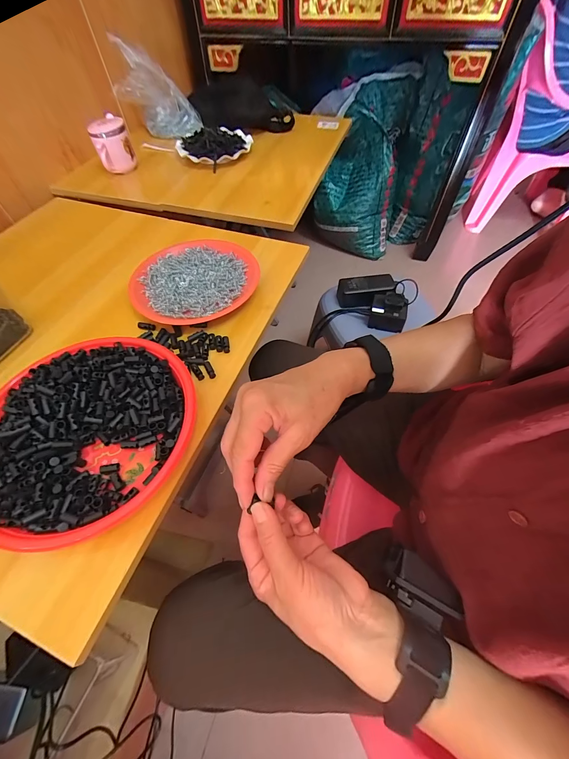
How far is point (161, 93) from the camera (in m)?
0.714
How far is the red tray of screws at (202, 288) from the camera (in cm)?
46.6
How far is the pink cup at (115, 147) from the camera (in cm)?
69.4
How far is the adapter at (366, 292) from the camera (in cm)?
72.0
